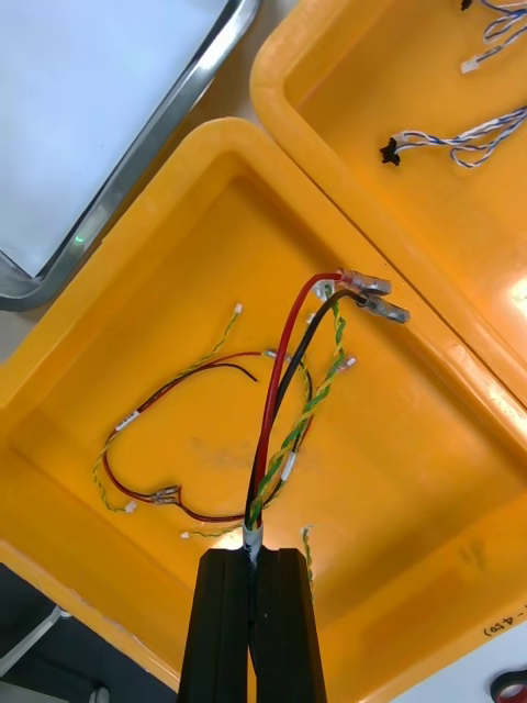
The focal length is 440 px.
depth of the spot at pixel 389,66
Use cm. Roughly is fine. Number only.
24
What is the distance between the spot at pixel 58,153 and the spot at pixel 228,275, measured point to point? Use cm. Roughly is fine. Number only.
13
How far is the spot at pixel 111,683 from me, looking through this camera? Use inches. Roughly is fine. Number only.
55
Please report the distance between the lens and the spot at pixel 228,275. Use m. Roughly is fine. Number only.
0.28
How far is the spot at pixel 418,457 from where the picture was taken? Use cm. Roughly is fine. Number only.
32
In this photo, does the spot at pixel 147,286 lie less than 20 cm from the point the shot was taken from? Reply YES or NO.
NO
